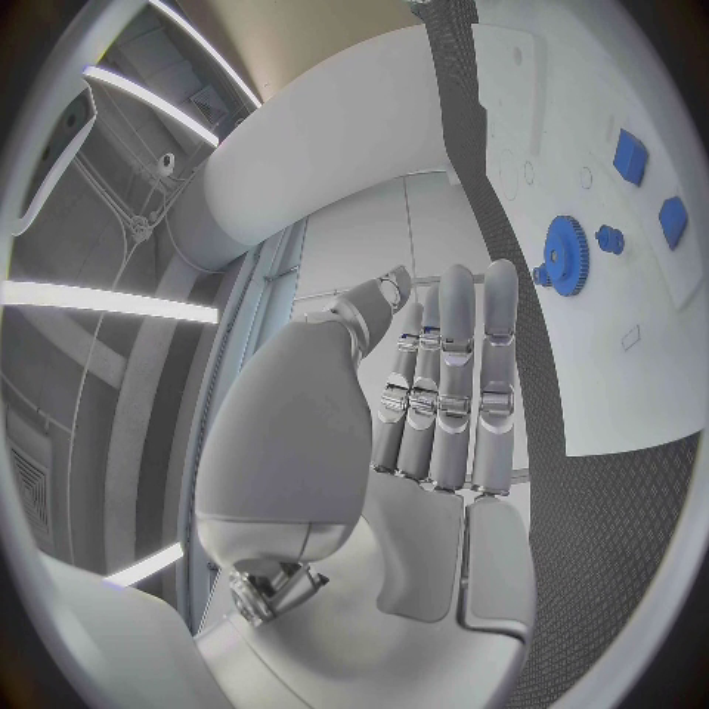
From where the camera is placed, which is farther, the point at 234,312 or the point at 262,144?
the point at 234,312

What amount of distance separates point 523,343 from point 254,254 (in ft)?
8.003

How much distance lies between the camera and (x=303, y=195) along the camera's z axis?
4.002 ft

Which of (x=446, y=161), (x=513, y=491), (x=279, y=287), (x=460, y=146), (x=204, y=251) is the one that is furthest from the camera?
(x=279, y=287)

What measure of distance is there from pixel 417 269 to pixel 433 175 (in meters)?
0.848

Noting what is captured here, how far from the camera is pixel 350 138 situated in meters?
0.892

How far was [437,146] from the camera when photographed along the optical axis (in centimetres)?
88.8

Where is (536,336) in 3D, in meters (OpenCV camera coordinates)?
(0.241, -0.022, 0.205)

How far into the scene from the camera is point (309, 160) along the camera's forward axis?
100.1cm

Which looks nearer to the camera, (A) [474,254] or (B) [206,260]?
(A) [474,254]

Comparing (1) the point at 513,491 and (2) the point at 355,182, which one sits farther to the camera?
(2) the point at 355,182

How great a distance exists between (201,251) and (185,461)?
1.438 meters

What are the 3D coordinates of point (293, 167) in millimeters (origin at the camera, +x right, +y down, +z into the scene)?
(-409, -963, 1027)

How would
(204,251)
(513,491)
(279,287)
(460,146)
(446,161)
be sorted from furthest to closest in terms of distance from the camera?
(279,287) > (204,251) > (446,161) > (513,491) > (460,146)

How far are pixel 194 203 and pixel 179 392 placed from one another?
119.9 cm

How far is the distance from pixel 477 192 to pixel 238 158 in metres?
1.371

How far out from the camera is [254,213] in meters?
1.275

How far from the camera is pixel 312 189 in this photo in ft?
3.895

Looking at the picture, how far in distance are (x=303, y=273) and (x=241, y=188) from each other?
0.694 m

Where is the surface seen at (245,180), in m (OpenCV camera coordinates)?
(-0.754, -0.951, 1.039)

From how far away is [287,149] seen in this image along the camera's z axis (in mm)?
923

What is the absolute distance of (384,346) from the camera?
3.376 ft

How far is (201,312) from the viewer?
1.162m
